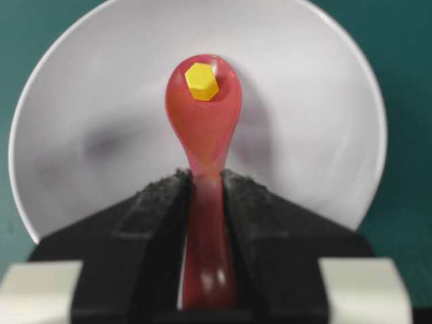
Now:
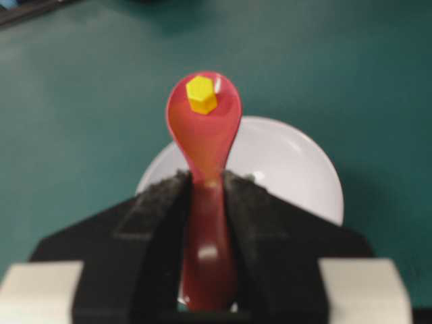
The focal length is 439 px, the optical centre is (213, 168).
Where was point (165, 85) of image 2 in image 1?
out of view
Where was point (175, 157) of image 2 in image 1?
[90, 42]
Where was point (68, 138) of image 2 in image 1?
out of view
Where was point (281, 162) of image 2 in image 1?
[271, 64]
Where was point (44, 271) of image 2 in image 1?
on the gripper
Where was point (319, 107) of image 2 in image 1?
out of view
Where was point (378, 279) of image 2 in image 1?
on the gripper
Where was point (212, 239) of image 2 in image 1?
moved
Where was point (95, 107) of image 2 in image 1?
out of view
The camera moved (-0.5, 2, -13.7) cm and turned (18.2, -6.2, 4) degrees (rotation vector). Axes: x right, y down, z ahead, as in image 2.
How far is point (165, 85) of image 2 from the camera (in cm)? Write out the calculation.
Match in image 1: out of view, so can't triangulate
Depth ≈ 49.6 cm
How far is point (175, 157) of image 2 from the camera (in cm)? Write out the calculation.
Match in image 1: (90, 42)
Lens distortion: small
With the camera's turn undone = (90, 42) rotated by (-18.2, 6.2, -4) degrees = (140, 193)
Parallax in y = 193 − 157 = 36 px
Pixels from centre = 193 − 168 = 25 px
Depth = (focal length × move down − pixels from centre × move ahead) ÷ parallax = (439 × 2 − 25 × (-13.7)) ÷ 36 = (878 − (-342.5)) ÷ 36 = 1220.5 ÷ 36 = 33.9 cm
